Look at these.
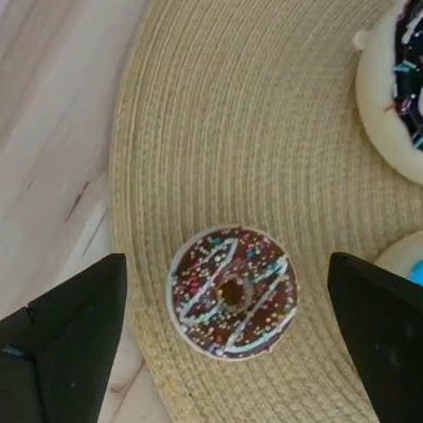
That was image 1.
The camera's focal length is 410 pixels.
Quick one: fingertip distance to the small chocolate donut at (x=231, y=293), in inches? 1.3 in
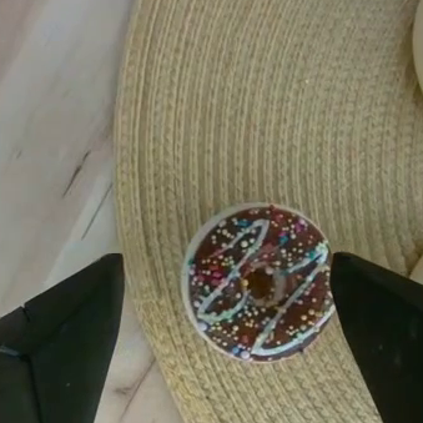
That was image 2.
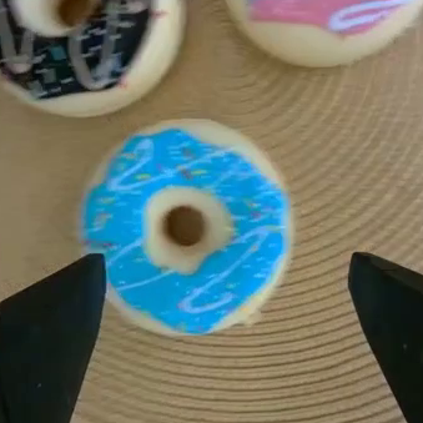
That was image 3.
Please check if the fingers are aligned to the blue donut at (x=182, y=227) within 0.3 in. no
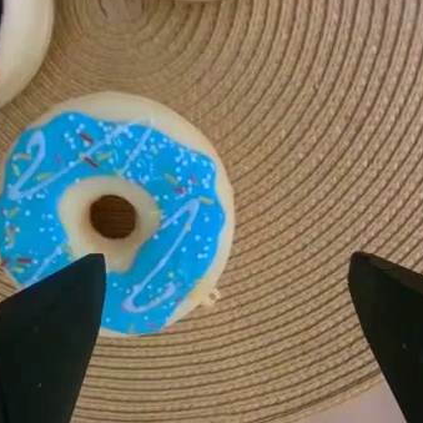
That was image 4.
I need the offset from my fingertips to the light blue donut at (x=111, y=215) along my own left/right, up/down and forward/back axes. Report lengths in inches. 1.6 in left; 0.1 in up; 1.5 in forward
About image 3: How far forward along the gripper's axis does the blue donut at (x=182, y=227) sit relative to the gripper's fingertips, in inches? 2.0 in
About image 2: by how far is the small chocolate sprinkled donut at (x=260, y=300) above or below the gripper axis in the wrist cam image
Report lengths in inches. 0.4 in down
